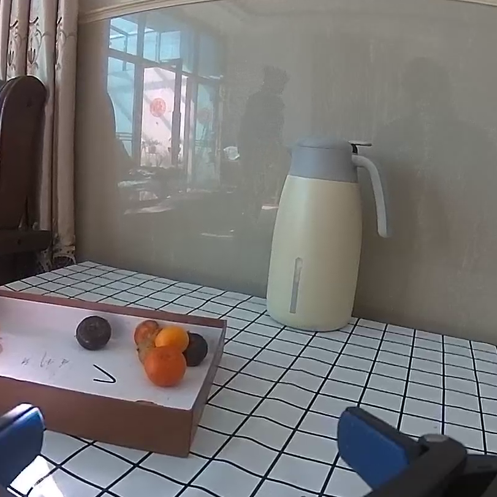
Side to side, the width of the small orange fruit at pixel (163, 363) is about 4 cm.
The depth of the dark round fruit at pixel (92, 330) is 54 cm.
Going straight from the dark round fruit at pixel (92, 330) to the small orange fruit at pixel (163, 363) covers 12 cm.
